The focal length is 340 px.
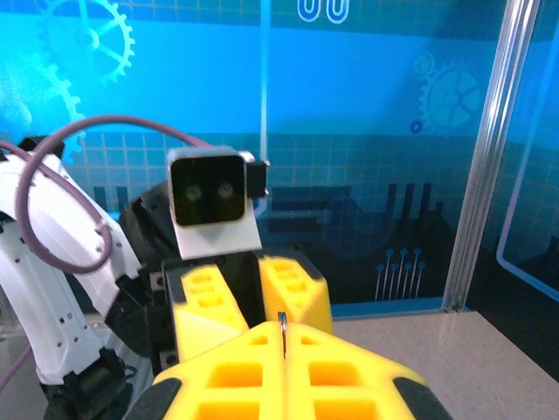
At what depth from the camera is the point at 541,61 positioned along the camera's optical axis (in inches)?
25.61

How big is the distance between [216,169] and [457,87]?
2.336 ft

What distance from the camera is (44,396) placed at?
0.567m

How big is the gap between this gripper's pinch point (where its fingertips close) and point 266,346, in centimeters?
1.7

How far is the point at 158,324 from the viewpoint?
192mm

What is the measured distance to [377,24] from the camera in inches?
25.63

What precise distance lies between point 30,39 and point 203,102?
0.303 m

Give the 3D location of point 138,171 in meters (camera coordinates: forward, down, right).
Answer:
(0.676, -0.084, -0.282)

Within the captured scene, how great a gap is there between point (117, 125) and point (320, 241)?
0.485 meters

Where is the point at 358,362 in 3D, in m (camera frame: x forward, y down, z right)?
(0.070, 0.031, 0.016)

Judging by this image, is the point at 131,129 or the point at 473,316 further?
the point at 473,316

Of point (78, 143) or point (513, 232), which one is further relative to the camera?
point (513, 232)

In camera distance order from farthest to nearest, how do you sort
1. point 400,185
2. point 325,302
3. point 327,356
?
point 400,185 → point 325,302 → point 327,356

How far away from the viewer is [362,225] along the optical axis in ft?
2.595

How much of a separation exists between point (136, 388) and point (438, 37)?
0.858m

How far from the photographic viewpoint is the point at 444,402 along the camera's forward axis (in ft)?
1.879

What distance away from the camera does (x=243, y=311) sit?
0.201 metres

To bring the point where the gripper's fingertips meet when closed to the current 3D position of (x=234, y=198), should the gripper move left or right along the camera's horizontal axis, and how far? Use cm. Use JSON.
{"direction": "left", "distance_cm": 2.8}

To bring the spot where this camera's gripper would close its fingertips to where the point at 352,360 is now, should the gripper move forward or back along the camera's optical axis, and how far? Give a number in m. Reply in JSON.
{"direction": "back", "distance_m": 0.022}

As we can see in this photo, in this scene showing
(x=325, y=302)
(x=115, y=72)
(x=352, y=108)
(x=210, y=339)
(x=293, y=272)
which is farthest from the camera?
(x=352, y=108)

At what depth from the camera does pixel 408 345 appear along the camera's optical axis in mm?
704

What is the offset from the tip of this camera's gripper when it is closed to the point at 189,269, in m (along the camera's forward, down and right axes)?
(0.087, -0.005, -0.049)

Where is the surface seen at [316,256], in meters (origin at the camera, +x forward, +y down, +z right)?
(0.800, 0.101, 0.084)

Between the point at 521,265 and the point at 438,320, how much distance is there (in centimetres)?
21.1

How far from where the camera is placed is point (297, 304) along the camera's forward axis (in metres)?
0.141

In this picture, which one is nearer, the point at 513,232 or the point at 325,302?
the point at 325,302

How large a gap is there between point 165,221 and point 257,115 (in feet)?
1.515
